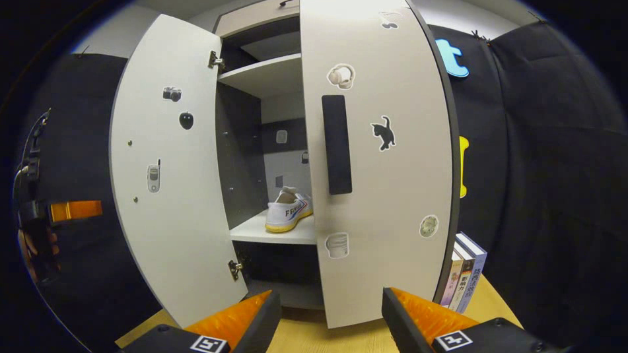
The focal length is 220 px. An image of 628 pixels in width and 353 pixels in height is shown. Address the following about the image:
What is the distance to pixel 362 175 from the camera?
33.3 centimetres

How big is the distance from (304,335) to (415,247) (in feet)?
1.35

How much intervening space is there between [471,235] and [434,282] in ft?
2.01

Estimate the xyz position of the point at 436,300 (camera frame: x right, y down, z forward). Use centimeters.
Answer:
(28.9, 32.5, 35.0)

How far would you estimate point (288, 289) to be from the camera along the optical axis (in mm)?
491

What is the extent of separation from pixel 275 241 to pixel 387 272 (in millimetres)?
241

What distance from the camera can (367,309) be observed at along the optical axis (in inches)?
13.80

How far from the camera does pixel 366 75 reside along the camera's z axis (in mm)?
320

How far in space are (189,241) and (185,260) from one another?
0.135ft

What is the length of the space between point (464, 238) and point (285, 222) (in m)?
0.51

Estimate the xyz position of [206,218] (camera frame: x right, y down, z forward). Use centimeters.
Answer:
(-22.7, 9.2, 39.2)

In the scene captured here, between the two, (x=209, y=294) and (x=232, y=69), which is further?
(x=232, y=69)

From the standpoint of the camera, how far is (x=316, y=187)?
325 millimetres

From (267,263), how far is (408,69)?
2.371 feet

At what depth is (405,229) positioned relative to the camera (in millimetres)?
341

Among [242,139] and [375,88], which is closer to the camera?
[375,88]

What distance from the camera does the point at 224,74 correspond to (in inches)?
17.49

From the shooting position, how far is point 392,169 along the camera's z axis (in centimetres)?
33.3

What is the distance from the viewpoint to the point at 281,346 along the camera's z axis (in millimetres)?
373

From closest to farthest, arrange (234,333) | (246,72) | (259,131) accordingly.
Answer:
1. (234,333)
2. (246,72)
3. (259,131)

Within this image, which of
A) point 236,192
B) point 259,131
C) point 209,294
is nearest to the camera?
point 209,294

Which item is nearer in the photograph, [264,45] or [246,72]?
[246,72]

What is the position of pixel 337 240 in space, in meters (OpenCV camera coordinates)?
(0.039, 0.120, 0.332)
